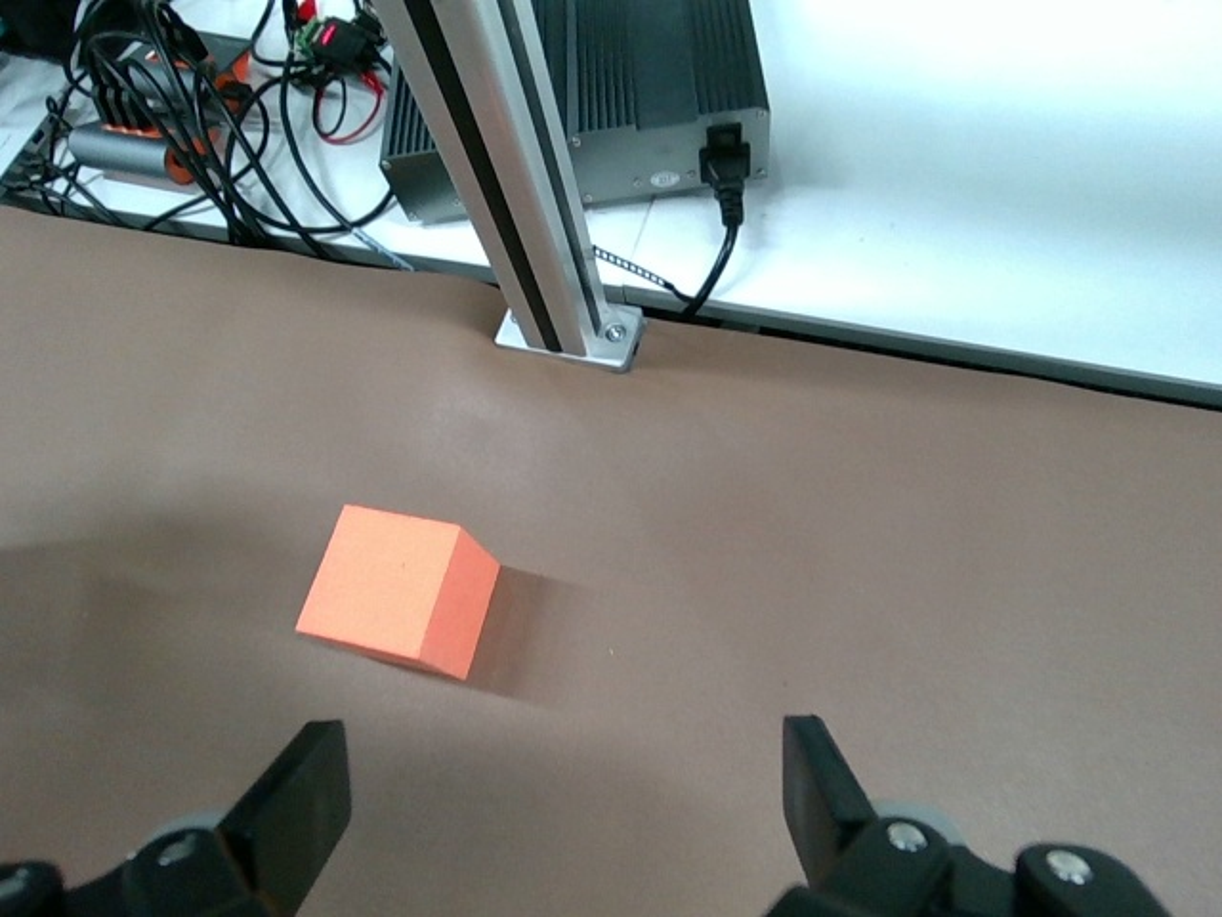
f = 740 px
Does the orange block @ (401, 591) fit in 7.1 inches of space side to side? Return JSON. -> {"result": true}
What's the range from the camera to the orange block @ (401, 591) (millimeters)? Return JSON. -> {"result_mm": 318}
